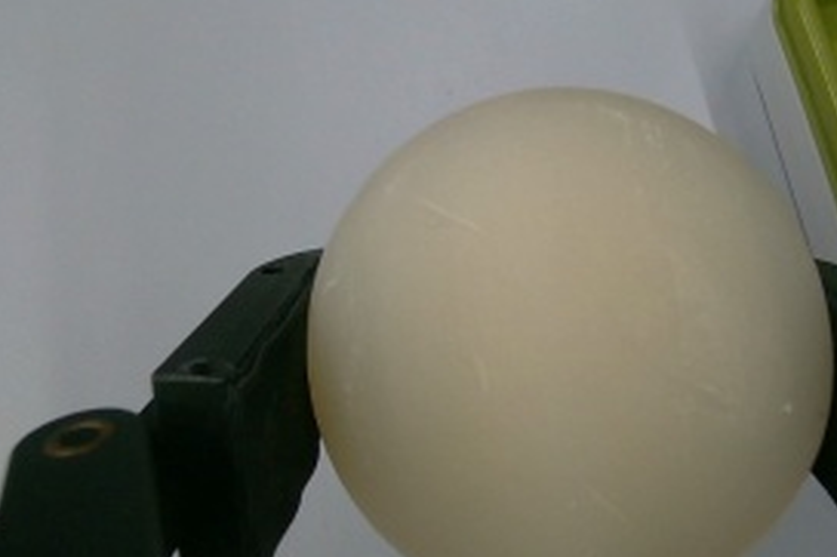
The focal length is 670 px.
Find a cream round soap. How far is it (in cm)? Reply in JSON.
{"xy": [570, 333], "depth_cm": 7.1}
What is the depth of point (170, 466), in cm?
6.6
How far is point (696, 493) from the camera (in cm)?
7.0
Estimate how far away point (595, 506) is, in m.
0.07
